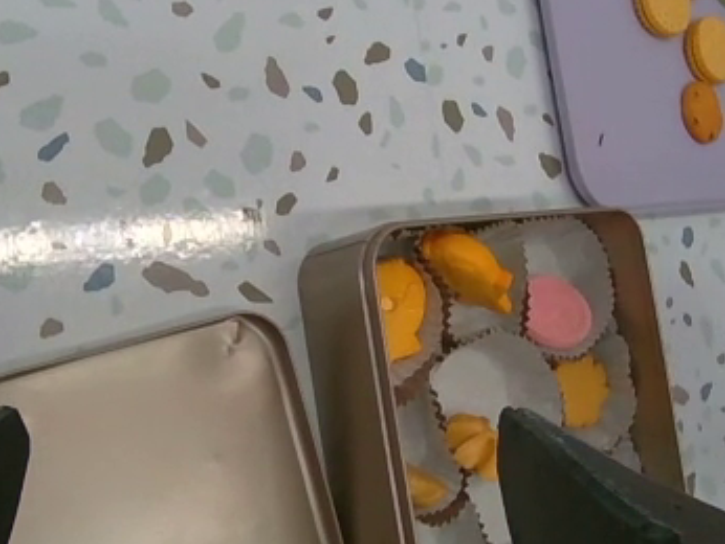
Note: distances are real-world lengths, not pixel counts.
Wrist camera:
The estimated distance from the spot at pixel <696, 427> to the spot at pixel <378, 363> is 0.299 meters.
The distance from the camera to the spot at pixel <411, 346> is 0.396 meters.
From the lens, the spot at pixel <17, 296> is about 0.315 meters away.
